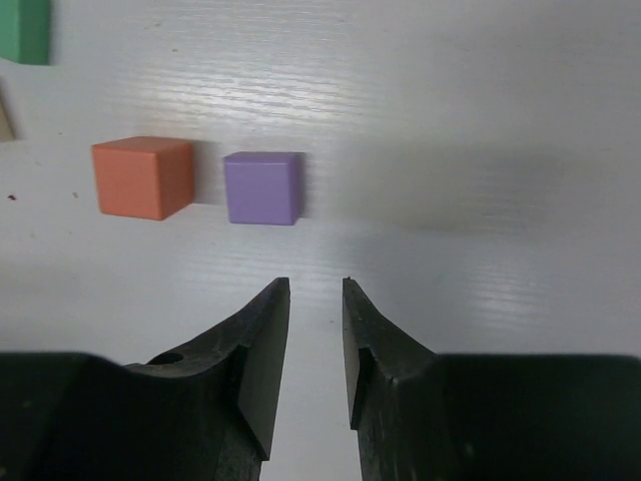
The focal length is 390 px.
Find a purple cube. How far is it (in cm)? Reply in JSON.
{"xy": [262, 186], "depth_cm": 16.6}
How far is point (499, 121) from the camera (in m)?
0.156
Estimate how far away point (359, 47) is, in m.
0.155
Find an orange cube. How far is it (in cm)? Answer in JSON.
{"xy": [143, 177], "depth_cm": 15.8}
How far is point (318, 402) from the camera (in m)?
0.220
